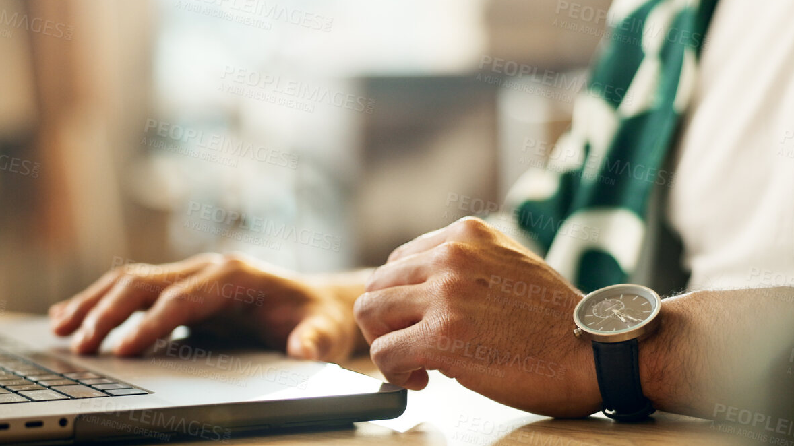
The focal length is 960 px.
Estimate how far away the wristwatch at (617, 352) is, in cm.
65.2
